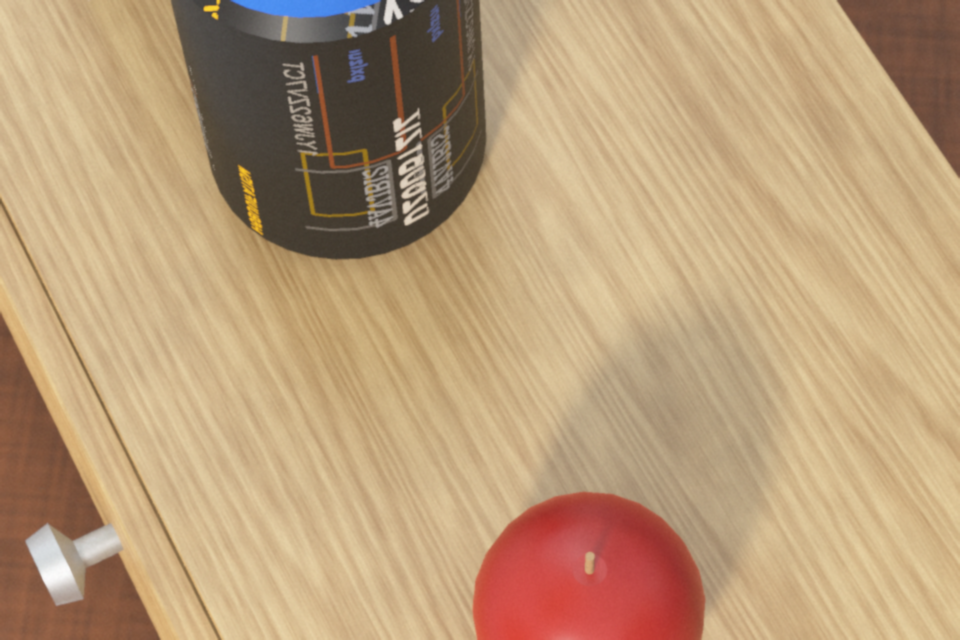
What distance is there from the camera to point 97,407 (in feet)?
2.737

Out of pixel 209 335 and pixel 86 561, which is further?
pixel 86 561

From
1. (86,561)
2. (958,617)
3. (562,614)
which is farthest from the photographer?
(86,561)

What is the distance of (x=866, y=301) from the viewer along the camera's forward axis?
2.718 feet

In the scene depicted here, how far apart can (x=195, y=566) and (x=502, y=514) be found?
0.093 m

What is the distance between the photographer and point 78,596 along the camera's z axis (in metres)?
0.888

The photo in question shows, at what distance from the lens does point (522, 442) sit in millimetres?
811

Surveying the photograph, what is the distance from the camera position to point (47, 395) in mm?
931

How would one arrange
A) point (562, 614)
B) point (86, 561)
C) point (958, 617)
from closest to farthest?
point (562, 614) < point (958, 617) < point (86, 561)

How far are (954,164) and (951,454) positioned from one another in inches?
10.72

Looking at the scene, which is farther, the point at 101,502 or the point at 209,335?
the point at 101,502

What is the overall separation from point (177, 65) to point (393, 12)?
0.169 metres

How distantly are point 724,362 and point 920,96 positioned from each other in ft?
0.937

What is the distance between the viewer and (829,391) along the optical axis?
2.675ft

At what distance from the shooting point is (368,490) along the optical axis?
80.5cm

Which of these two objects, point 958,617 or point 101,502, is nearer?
point 958,617

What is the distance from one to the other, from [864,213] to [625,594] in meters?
0.179

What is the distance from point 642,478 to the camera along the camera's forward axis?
804mm

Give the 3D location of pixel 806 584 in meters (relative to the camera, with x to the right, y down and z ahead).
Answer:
(0.096, 0.078, 0.788)

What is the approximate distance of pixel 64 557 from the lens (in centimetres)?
88.0

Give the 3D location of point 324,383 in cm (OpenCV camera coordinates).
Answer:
(-4.8, 1.9, 82.1)

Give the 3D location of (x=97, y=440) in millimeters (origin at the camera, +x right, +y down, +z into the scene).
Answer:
(-119, 37, 829)

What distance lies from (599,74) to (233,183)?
0.426 ft
